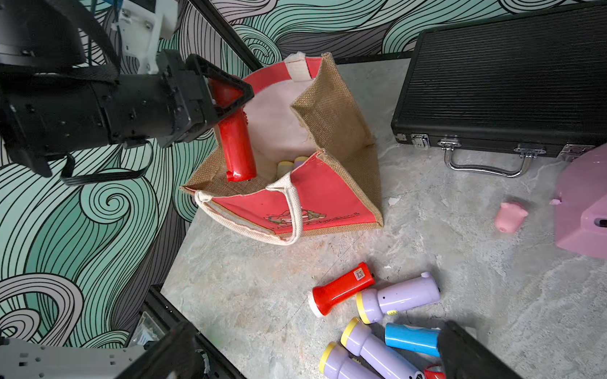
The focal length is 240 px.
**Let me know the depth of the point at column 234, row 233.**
approximately 0.623 m

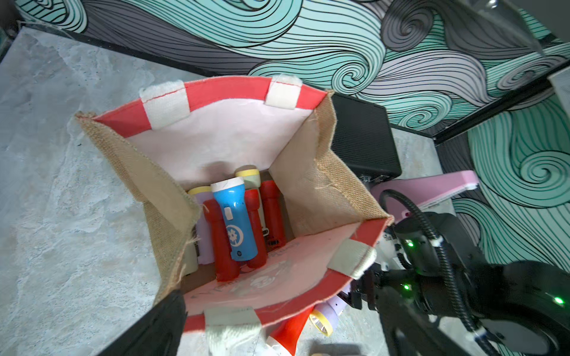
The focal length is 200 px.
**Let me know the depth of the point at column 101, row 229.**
approximately 0.313 m

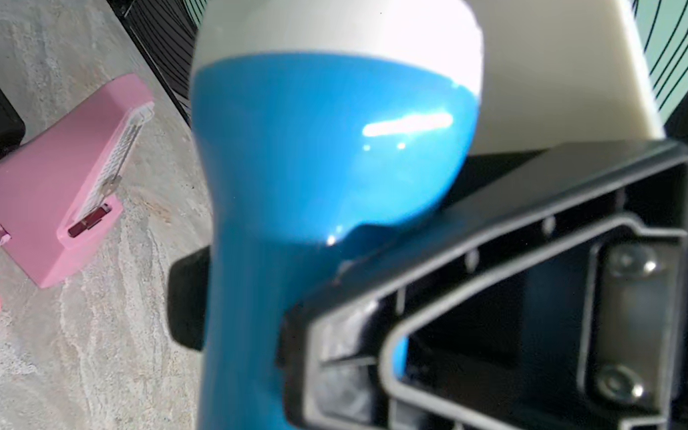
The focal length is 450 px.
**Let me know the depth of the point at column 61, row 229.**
approximately 0.354 m

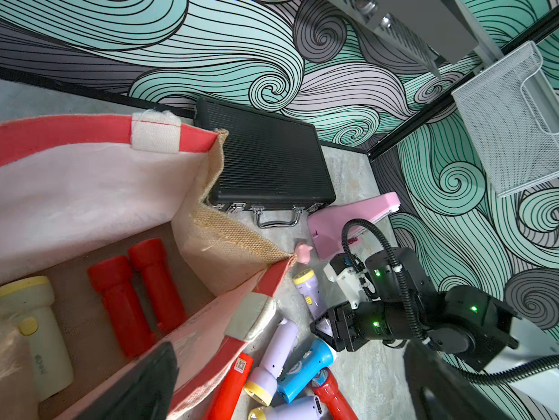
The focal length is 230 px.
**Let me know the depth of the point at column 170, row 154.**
approximately 0.240 m

